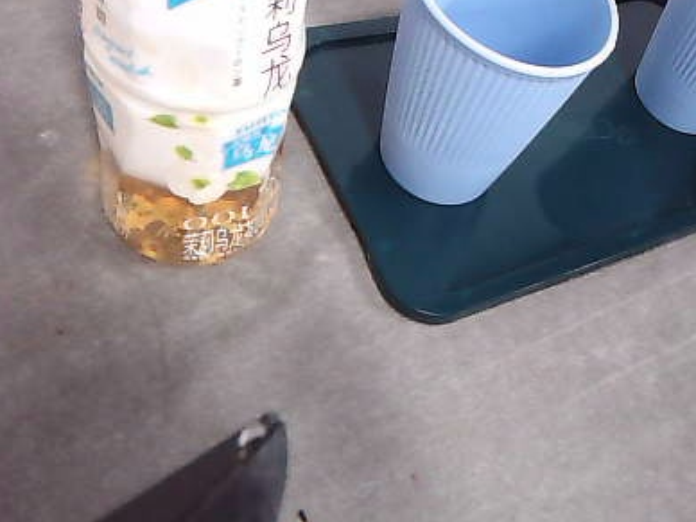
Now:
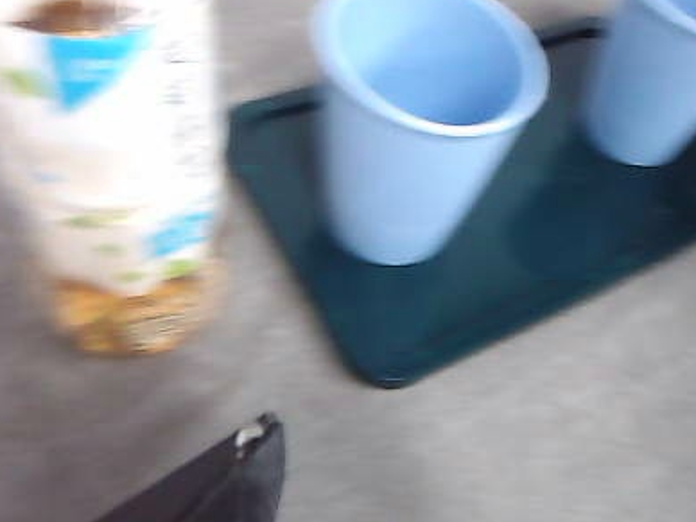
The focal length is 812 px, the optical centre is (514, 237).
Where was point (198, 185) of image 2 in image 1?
[277, 97]
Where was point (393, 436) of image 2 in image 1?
[430, 369]
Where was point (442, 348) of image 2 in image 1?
[482, 289]
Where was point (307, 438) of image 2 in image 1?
[346, 363]
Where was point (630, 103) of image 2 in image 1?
[684, 67]
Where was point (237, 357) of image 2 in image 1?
[284, 277]
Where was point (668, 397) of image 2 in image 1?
[695, 359]
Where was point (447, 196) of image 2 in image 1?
[506, 138]
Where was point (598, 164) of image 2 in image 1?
[644, 125]
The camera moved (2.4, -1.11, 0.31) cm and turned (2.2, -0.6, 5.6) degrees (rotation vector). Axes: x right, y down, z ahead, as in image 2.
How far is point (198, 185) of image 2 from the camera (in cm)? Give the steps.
Same point in image 1: (277, 97)
Lens distortion: small
With the camera's turn undone = (277, 97) rotated by (-2.2, 0.6, -5.6) degrees = (277, 152)
Shift in x = 277 - 198 = 79 px
Pixels from centre = 277 - 514 = -237 px
Depth = (focal length · move right - pixels from centre · move ahead) / shift = (812 · 2.4 - (-237) · 0.31) / 79 = (1948.8 - (-73.47)) / 79 = 2022.27 / 79 = 25.6 cm
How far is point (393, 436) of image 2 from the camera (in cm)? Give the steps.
Same point in image 1: (430, 369)
Lens distortion: small
With the camera's turn undone = (430, 369) rotated by (-2.2, 0.6, -5.6) degrees = (453, 408)
Shift in x = 453 - 393 = 60 px
Pixels from centre = 453 - 514 = -61 px
Depth = (focal length · move right - pixels from centre · move ahead) / shift = (812 · 2.4 - (-61) · 0.31) / 60 = (1948.8 - (-18.91)) / 60 = 1967.71 / 60 = 32.8 cm
